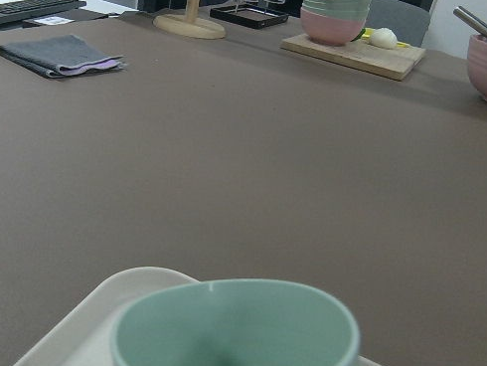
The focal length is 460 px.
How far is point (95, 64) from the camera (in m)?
0.611
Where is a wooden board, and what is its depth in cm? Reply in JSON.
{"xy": [394, 64], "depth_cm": 87.6}
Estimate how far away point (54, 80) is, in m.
0.560
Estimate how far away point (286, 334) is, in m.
0.163
